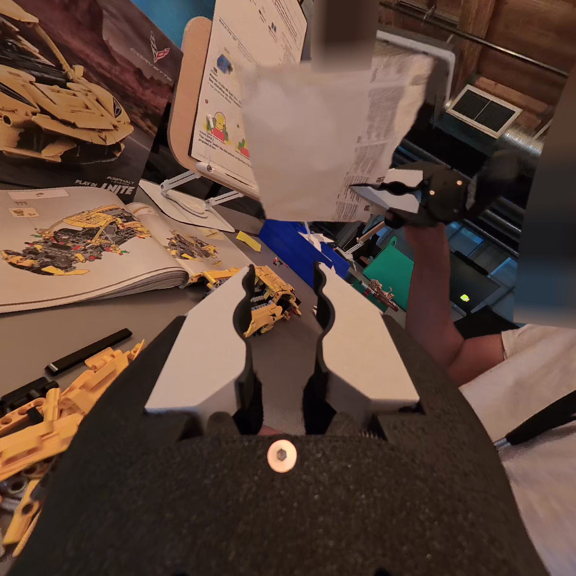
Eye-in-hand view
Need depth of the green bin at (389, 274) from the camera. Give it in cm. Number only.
154.8
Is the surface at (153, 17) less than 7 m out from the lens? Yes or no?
Yes
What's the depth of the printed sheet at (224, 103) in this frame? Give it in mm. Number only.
476
